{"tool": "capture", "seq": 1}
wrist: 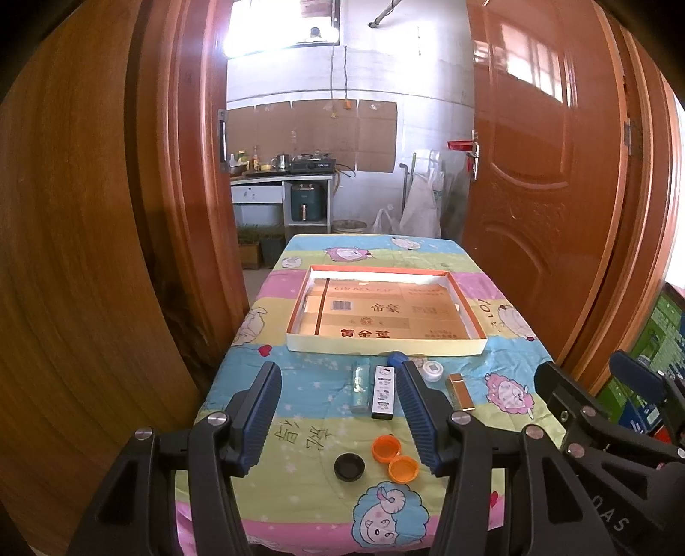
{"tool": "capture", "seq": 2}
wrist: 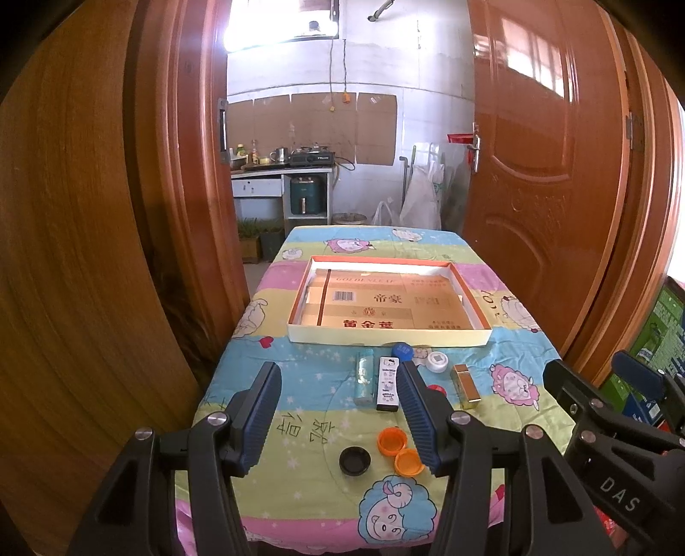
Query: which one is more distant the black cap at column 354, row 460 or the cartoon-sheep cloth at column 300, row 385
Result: The cartoon-sheep cloth.
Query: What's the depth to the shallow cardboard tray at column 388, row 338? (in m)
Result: About 0.356 m.
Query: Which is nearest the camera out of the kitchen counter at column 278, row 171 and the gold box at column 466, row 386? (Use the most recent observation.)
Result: The gold box.
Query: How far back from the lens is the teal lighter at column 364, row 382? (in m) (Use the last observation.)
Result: About 0.302 m.
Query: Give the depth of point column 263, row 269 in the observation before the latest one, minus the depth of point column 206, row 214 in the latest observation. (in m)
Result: 1.768 m.
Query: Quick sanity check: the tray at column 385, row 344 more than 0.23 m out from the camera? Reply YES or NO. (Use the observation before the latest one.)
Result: YES.
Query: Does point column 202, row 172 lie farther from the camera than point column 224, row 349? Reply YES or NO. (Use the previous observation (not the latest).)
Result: NO.
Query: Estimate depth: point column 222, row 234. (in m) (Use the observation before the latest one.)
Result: About 0.350 m.
